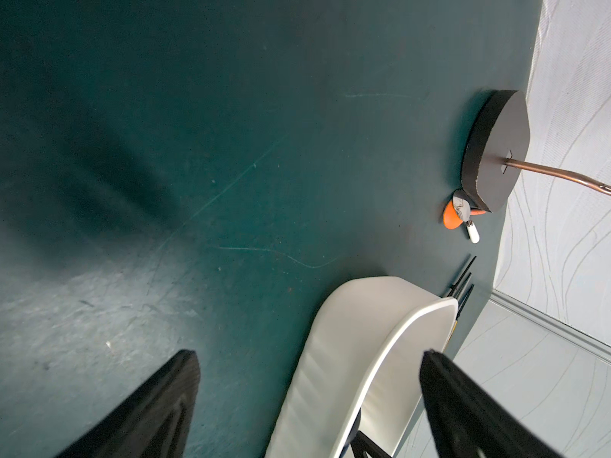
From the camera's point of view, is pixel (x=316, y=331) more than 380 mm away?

No.

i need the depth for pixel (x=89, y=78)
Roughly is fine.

83 mm.

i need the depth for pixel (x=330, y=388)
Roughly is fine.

189 mm.

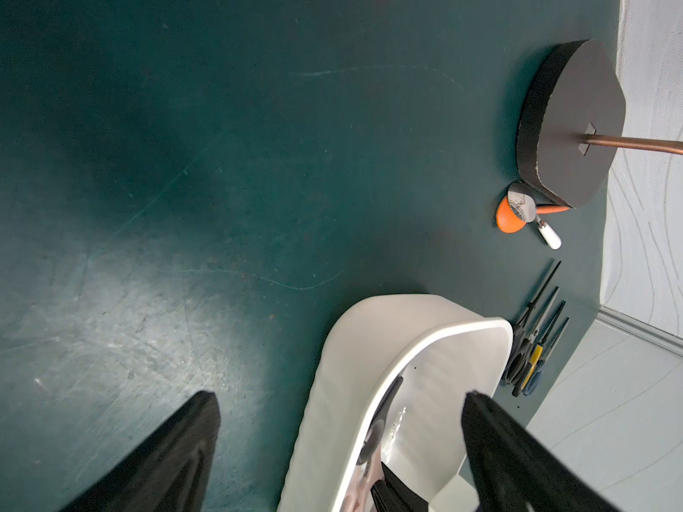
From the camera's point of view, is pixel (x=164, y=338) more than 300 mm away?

No.

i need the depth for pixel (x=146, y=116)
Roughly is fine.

109 mm.

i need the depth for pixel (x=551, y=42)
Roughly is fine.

233 mm.

